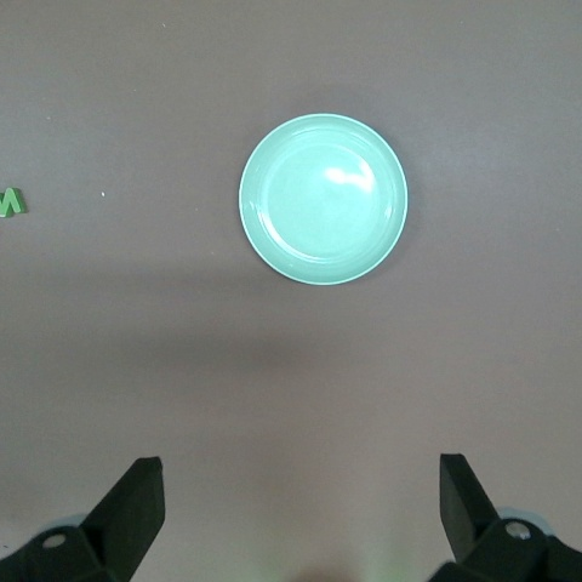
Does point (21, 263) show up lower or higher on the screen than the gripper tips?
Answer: higher
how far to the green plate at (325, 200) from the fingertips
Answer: approximately 44.3 cm
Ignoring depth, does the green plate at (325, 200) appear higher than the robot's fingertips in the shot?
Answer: yes
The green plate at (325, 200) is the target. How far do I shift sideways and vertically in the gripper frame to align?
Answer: 0.6 cm right / 12.4 cm up
